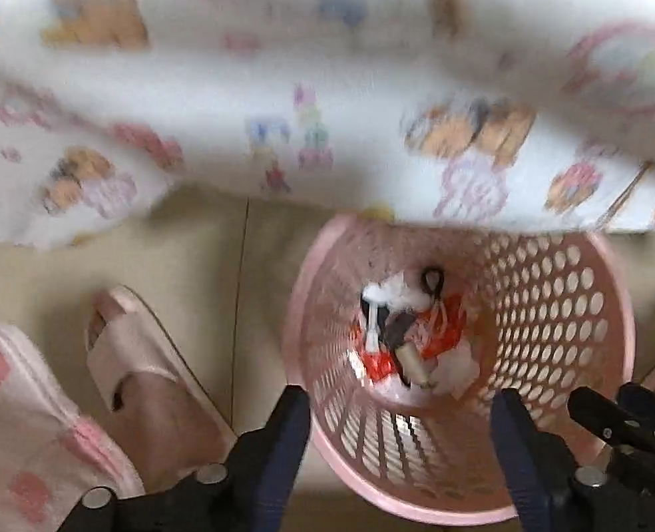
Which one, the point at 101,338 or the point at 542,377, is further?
the point at 101,338

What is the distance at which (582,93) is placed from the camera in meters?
0.070

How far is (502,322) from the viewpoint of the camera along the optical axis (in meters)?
0.405

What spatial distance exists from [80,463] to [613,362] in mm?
355

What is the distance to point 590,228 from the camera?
0.454 ft

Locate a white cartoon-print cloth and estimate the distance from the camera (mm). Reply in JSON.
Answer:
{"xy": [399, 46], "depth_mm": 70}

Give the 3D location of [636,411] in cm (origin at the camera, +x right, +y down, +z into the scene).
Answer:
(16.1, 7.7, 16.1)

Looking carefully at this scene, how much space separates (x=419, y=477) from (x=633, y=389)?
0.164 m

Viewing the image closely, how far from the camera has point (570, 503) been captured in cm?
6.1

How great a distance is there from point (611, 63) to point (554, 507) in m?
0.088

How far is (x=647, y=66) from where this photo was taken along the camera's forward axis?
0.176 feet

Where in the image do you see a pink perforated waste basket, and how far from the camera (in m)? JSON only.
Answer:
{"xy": [558, 312], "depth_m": 0.307}

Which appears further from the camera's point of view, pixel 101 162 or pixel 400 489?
pixel 400 489

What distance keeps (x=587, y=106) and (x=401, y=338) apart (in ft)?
1.240

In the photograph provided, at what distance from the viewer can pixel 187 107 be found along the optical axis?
0.090 m

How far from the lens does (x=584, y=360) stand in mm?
270

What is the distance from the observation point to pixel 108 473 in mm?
191

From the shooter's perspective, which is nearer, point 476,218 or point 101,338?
point 476,218

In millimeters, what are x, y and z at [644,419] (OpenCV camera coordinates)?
(162, 79, 154)
